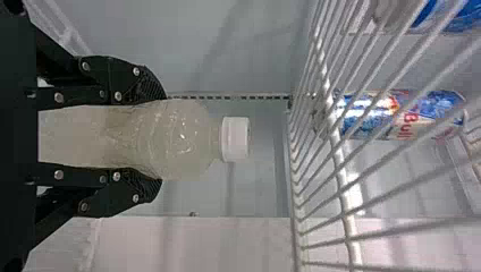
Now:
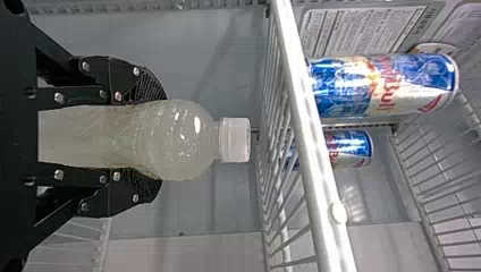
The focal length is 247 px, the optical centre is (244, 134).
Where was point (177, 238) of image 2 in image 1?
[187, 219]
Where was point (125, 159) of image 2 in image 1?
moved
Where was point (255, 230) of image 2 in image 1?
[283, 215]
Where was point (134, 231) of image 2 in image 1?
[136, 208]
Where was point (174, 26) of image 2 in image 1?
out of view
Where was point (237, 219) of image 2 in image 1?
[260, 201]
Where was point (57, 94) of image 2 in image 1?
on the gripper
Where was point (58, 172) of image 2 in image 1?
on the gripper
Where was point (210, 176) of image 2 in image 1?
hidden
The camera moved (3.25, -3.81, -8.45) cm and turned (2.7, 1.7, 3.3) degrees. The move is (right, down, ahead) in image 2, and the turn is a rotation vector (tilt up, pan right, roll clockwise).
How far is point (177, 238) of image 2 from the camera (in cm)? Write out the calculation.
Match in image 1: (187, 219)
Lens distortion: small
With the camera's turn undone = (187, 219) rotated by (-2.7, -1.7, -3.3) degrees = (184, 236)
Parallax in x = 184 - 177 = 7 px, too small to triangulate
Depth by eye ≈ 42.6 cm
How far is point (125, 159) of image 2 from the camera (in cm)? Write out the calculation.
Match in image 1: it moved, so can't triangulate
Depth by eye ≈ 13.2 cm
